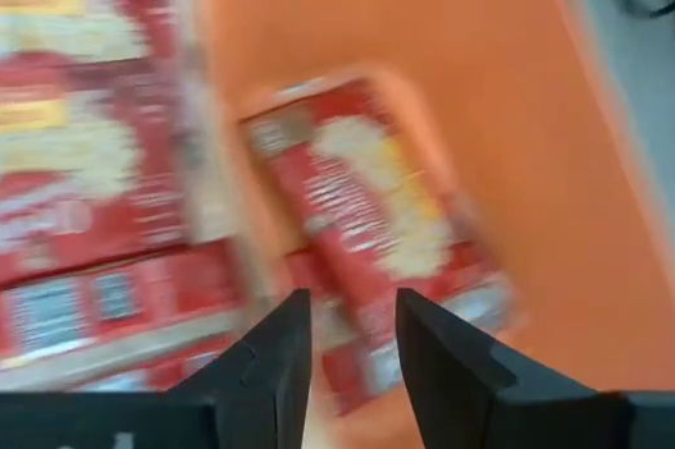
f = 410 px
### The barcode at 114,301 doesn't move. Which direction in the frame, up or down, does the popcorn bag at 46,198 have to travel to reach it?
down

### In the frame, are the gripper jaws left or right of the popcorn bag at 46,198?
right

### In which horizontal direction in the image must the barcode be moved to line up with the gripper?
right

